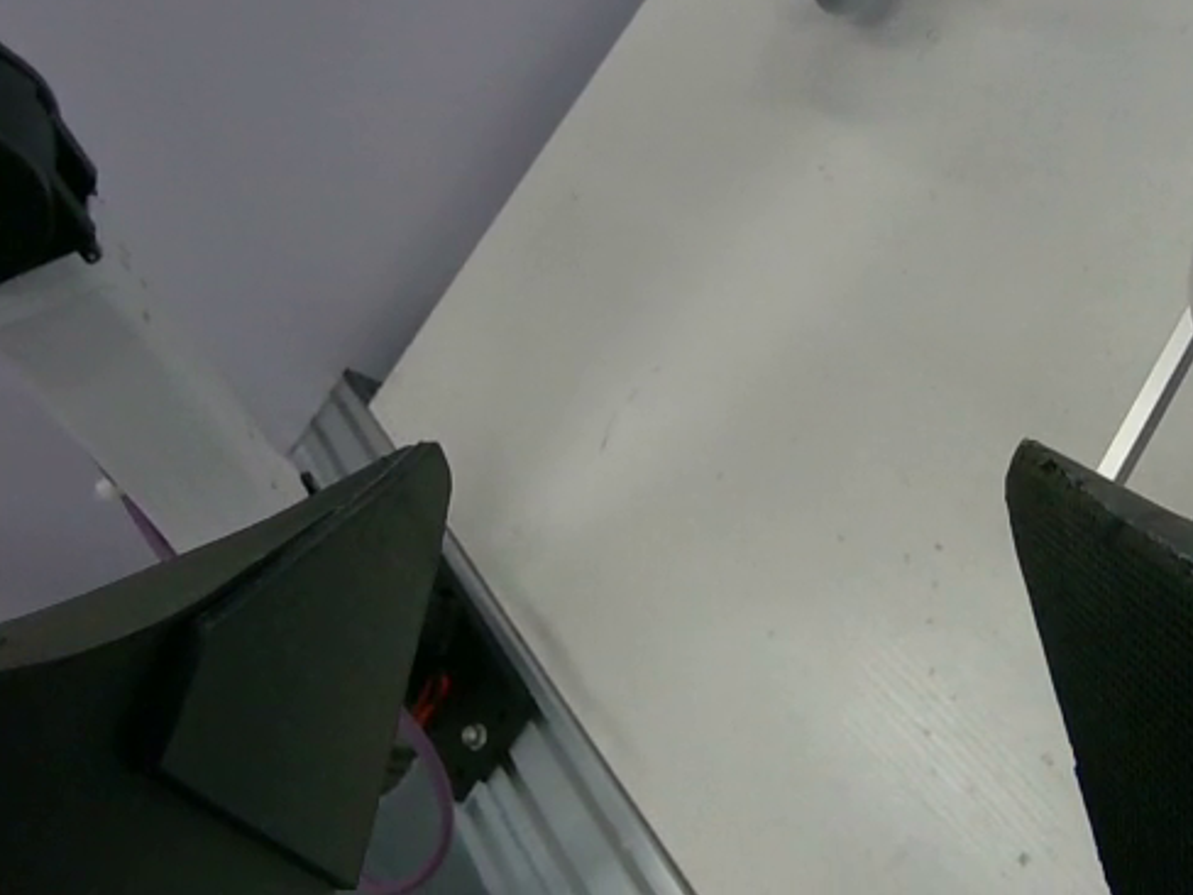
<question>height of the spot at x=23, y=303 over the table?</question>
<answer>around 30.4 centimetres</answer>
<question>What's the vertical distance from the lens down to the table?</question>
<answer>around 38.7 centimetres</answer>
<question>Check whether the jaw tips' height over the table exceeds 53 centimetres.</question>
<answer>no</answer>
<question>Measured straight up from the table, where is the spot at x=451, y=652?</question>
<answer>around 1.6 centimetres</answer>
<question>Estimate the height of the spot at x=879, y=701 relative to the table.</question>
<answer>around 0.0 centimetres</answer>
